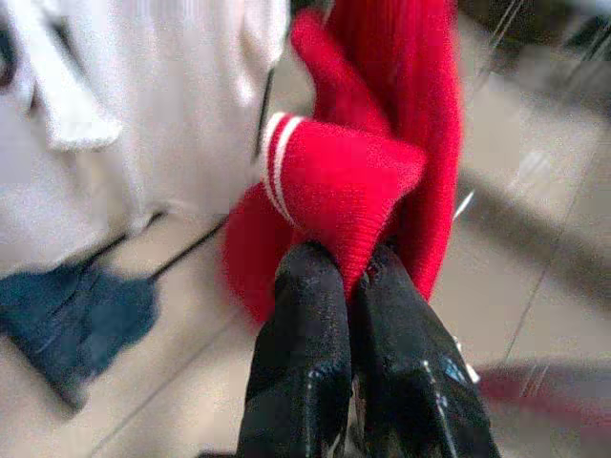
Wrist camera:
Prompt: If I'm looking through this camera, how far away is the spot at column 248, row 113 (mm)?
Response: 828 mm

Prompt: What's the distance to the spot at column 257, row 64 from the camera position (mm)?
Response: 721 mm

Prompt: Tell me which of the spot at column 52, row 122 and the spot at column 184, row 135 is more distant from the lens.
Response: the spot at column 184, row 135

